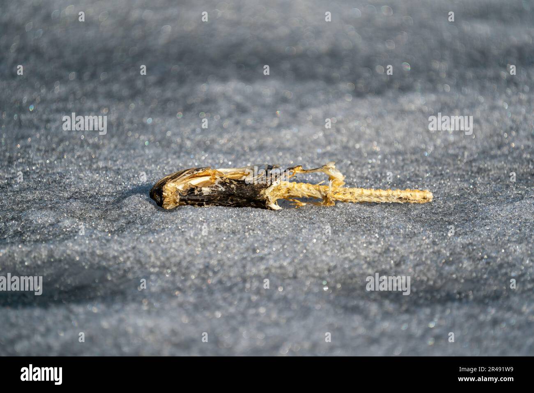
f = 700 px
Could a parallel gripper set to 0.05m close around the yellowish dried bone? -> Yes
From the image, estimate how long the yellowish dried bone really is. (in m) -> 0.250m
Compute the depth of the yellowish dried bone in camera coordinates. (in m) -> 0.623m
